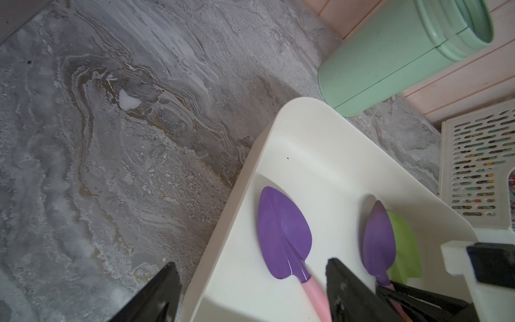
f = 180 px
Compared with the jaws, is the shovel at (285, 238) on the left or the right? From what I can see, right.
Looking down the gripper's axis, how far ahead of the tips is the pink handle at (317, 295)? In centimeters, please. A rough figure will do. 6 cm from the fingertips.
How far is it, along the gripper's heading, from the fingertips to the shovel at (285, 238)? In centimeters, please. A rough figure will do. Estimated 8 cm.
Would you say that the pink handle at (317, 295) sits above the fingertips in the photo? No.
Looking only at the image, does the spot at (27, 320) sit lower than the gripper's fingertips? Yes.
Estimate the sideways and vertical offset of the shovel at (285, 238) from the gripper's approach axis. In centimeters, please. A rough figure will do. Go 4 cm to the right and 7 cm down.
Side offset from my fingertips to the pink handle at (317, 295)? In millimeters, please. Just about 74 mm to the right.
